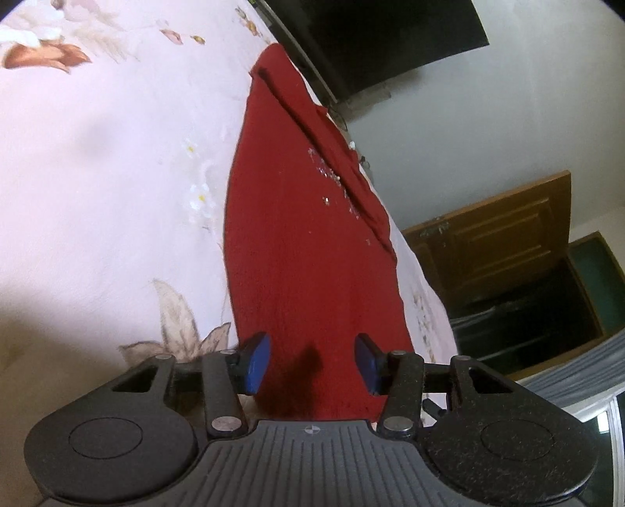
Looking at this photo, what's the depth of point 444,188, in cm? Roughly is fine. 161 centimetres.
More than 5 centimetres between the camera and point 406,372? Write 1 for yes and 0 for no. 1
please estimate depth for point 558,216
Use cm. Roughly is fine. 147 centimetres.
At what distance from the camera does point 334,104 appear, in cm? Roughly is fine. 114 centimetres.
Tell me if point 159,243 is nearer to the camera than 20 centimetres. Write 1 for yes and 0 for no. 1
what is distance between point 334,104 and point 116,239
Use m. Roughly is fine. 1.26 metres.
